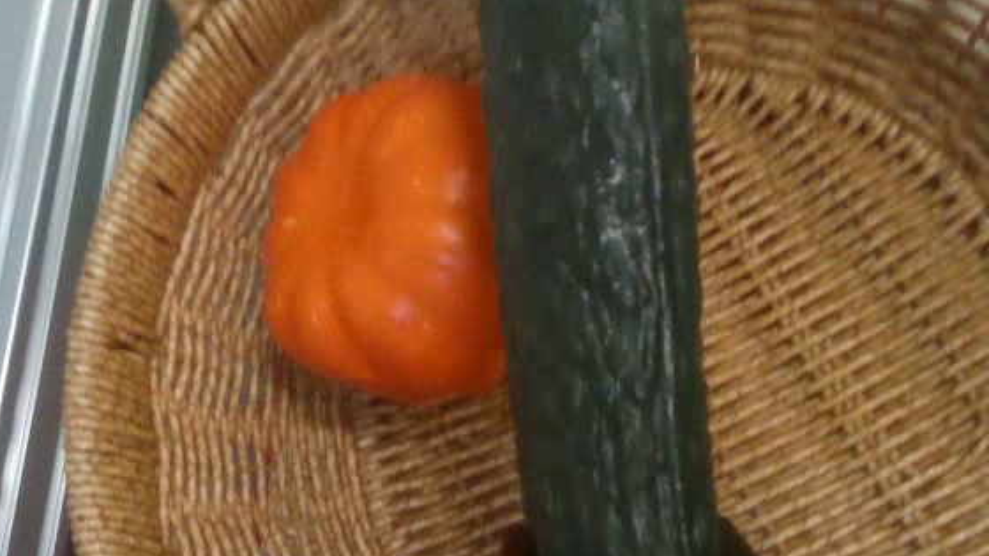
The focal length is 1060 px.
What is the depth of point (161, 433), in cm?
29.0
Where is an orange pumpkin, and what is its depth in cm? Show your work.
Location: (382, 239)
Edges: (363, 90), (390, 400)
Apparent size = sqrt((390 - 363)^2 + (400 - 90)^2) = 311 px
Physical size: about 7.7 cm
Distance = focal length * physical size / apparent size = 1060 * 7.7 / 311 = 26.2 cm
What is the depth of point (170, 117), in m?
0.276
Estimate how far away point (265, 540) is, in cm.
29.2
